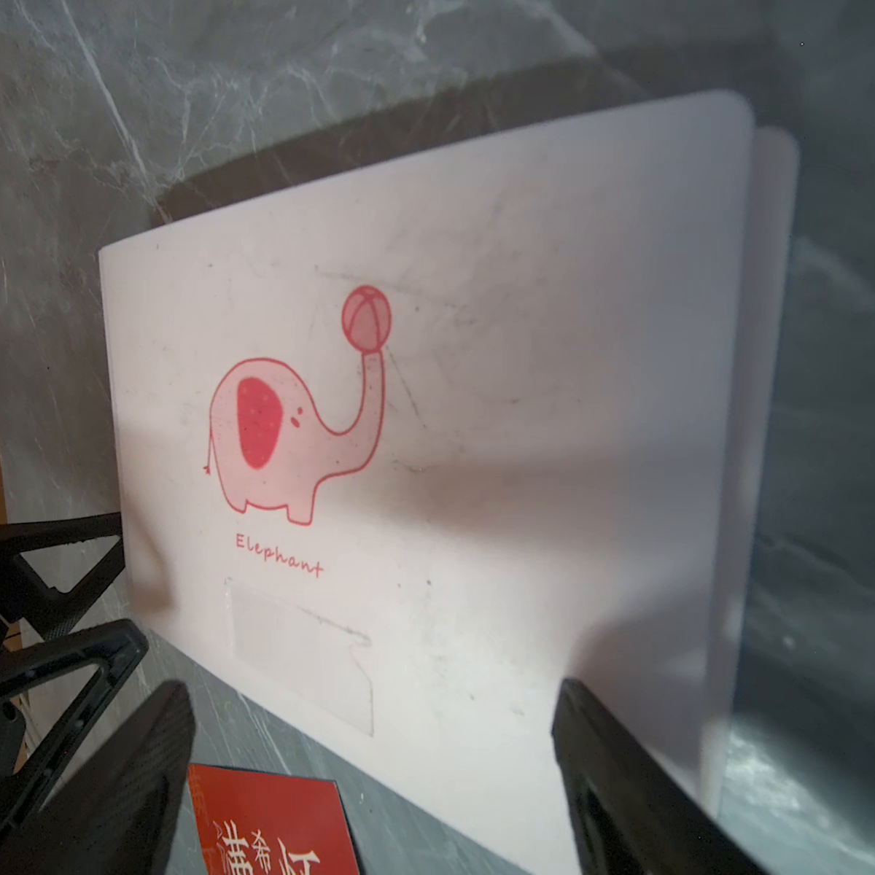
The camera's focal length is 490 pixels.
Operator: how far to the red MONEY card from the fingertips
A. 11.0cm B. 17.3cm
Robot: B. 17.3cm
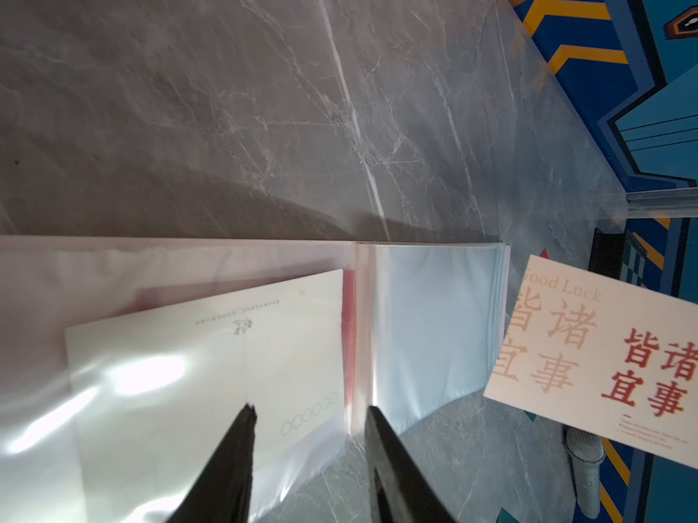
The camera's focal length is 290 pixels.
Operator: how far to the cream card near (x=619, y=360) from the fingertips
A. 2.6cm B. 20.7cm C. 10.4cm D. 5.2cm
Robot: B. 20.7cm
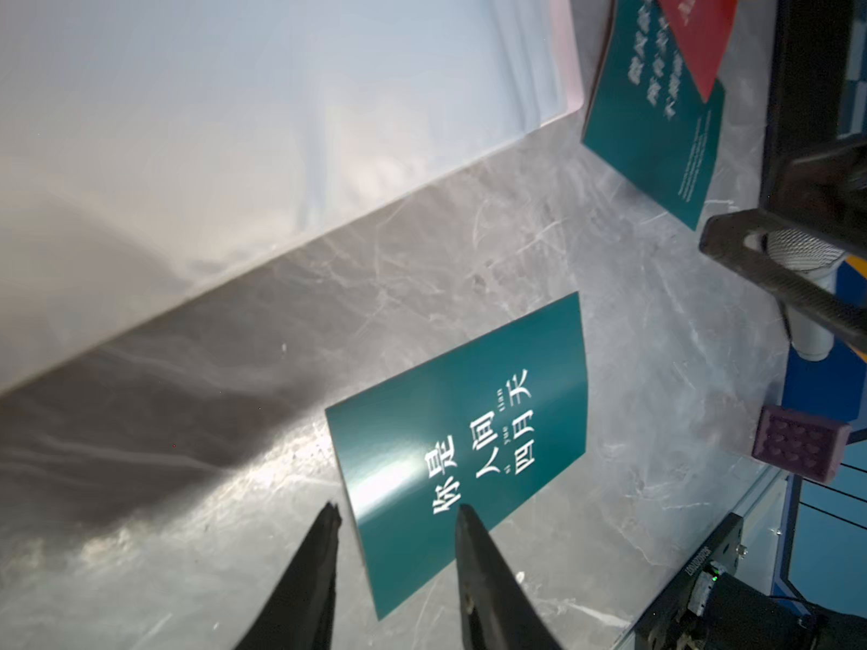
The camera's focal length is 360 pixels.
Operator: how far to the red card from the fingertips
A. 15.0cm B. 29.5cm
Robot: B. 29.5cm
